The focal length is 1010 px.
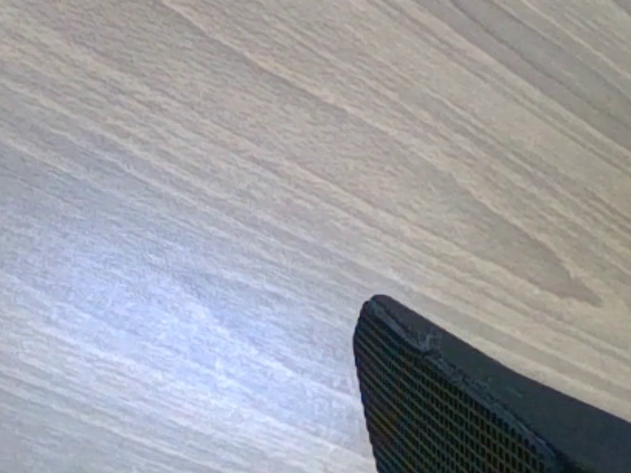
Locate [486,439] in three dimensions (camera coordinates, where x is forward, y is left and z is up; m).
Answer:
(0.106, -0.016, -0.020)

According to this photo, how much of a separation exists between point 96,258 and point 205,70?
7.5cm

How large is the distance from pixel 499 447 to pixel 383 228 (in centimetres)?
28.3

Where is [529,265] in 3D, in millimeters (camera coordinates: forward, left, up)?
(426, -82, -11)

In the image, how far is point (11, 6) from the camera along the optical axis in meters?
0.303

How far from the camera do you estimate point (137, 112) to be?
32.8cm

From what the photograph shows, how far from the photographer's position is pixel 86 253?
31.6cm

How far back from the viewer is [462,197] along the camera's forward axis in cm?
40.7

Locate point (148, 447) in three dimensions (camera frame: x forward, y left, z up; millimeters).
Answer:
(329, 55, -69)

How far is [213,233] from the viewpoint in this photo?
0.344m

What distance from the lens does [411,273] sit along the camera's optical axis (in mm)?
392

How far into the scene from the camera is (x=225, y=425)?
0.345 meters

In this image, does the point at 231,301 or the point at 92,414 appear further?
the point at 231,301

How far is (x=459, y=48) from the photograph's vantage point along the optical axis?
0.408 metres

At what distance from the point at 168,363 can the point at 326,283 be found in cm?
6.8

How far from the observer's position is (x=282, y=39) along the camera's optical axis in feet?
1.183

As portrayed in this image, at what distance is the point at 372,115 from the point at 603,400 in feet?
0.528

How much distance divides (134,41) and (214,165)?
5.0 centimetres

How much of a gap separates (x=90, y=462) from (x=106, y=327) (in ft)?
0.142

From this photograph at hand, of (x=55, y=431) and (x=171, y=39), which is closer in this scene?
(x=55, y=431)
